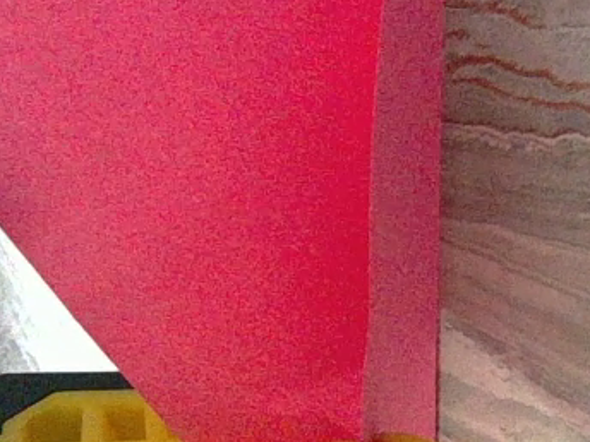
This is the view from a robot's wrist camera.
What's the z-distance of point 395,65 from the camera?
approx. 3.3 in
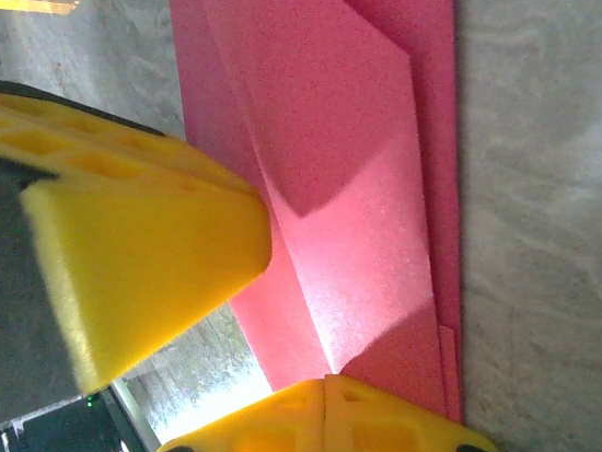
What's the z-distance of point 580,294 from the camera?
approx. 2.0 in
